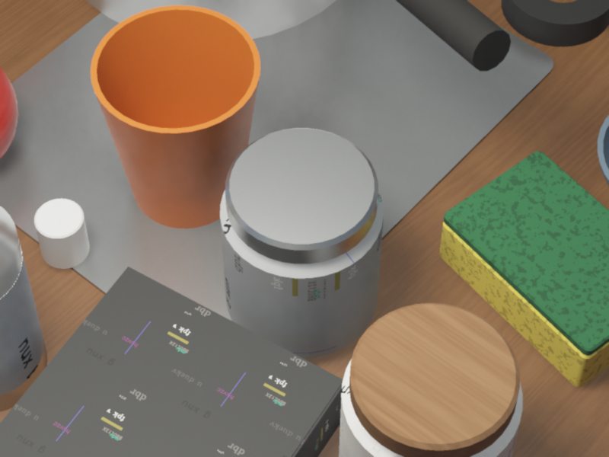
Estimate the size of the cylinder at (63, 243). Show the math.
True span: about 3.6 cm
Opposite edges: (55, 200), (68, 268)
Span in pixels = sqrt((68 - 55)^2 + (268 - 200)^2) = 69 px
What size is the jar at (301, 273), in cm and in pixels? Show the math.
True span: about 11.5 cm
Opposite edges: (301, 128), (301, 357)
Span in pixels = 357 - 128 = 229 px
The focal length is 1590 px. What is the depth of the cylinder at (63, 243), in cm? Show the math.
Depth = focal length * true span / span in pixels = 1590 * 3.6 / 69 = 83.0 cm
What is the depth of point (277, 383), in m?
0.746
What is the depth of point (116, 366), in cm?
75.1
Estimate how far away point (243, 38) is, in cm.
79.5
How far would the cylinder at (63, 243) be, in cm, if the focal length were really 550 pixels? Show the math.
Depth = focal length * true span / span in pixels = 550 * 3.6 / 69 = 28.7 cm
